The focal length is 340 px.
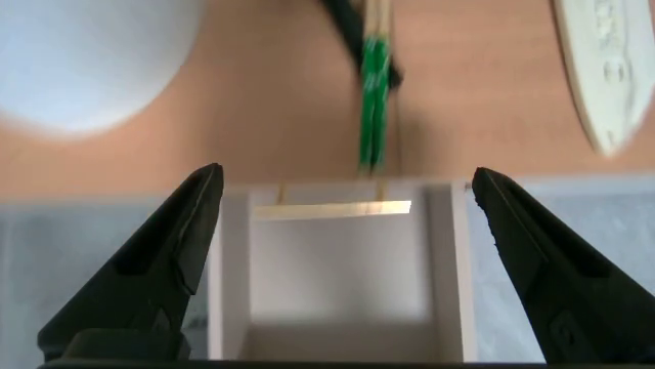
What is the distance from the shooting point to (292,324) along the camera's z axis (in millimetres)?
557

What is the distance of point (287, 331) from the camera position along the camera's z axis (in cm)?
55.8

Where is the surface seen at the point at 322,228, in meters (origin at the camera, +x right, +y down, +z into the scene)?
(-0.004, 0.072, 0.544)

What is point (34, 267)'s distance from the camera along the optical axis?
3.097 feet

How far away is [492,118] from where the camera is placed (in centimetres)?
17.6

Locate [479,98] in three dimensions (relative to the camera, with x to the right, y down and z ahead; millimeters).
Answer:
(82, -45, 178)

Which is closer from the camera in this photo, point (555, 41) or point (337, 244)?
point (555, 41)

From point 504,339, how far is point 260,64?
0.946 metres

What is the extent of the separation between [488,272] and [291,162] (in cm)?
84.3

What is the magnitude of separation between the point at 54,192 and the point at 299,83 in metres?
0.150

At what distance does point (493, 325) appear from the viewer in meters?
0.854

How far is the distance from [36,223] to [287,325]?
0.846m

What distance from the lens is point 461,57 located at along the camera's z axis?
18.2cm

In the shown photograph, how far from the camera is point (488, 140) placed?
174 millimetres

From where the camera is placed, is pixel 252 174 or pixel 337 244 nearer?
pixel 252 174

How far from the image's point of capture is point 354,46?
178 millimetres

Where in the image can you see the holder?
(92, 62)
